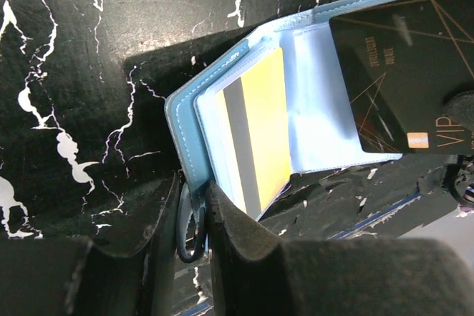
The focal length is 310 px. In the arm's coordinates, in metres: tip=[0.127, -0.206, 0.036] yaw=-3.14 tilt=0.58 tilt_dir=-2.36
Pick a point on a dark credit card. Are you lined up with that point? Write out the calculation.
Dark credit card: at (414, 41)
Spot straight below the gripper: (172, 161)
Gap right in the image ≈ 0.090 m
Gap up in the image ≈ 0.065 m
Image right, in the arm's axes = (cos(yaw), sin(yaw)) = (cos(-3.14), sin(-3.14)) = (-1.000, -0.002)
Image up, in the arm's axes = (-sin(yaw), cos(yaw)) = (0.002, -1.000)
Move = gap right × image right + gap up × image up = 0.090 × (-1.000, -0.002) + 0.065 × (0.002, -1.000) = (-0.090, -0.065) m
Target = tip + move = (0.127, -0.206) + (-0.090, -0.065) = (0.037, -0.271) m
Length of the move = √((-0.090)² + (-0.065)²) = 0.111 m
Lined up (within 0.02 m)? 0.111 ≥ 0.02, so no
